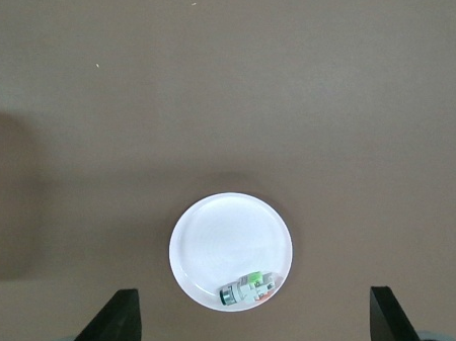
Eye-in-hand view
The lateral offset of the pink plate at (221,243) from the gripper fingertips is 7.6cm to the left.
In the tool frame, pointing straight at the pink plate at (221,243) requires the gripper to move down.
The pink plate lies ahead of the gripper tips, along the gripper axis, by 42.5cm.
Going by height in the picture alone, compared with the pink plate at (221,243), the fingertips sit lower.
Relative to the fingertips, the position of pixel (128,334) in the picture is lower.
